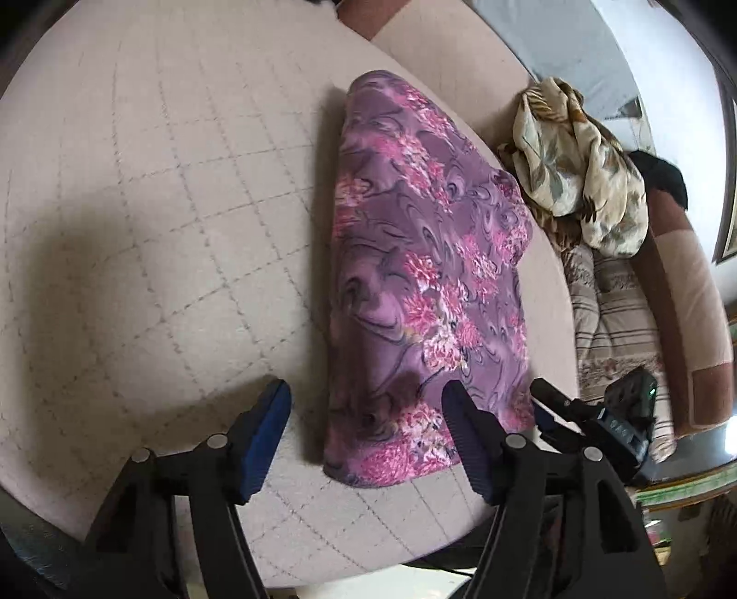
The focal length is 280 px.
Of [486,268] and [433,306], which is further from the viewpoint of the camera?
[486,268]

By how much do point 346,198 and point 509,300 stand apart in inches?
6.80

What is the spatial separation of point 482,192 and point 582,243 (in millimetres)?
661

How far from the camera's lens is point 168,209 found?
102 millimetres

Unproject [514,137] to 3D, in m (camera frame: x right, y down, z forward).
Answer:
(0.321, -0.366, 0.461)

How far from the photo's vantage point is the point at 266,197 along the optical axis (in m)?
0.137

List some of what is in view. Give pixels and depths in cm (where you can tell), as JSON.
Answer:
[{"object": "bare quilted cushion", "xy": [161, 208], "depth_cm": 10.0}, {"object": "purple floral garment", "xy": [424, 286], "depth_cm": 14.0}, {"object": "crumpled cream patterned cloth", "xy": [576, 161], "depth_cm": 42.5}, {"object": "sofa", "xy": [613, 323]}]

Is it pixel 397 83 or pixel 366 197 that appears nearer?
pixel 366 197

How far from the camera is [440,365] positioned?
13.8 centimetres

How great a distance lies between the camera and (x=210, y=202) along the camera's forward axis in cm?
11.7

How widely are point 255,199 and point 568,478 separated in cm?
17.5

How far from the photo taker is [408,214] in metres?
0.147

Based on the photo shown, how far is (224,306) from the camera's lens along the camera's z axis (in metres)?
0.112

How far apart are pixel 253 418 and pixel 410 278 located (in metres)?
0.093

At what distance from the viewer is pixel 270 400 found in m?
0.095

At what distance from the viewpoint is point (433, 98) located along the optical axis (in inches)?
16.43

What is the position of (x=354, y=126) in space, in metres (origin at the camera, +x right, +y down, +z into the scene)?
(-0.006, -0.119, 0.159)

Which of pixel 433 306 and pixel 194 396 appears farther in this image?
pixel 433 306
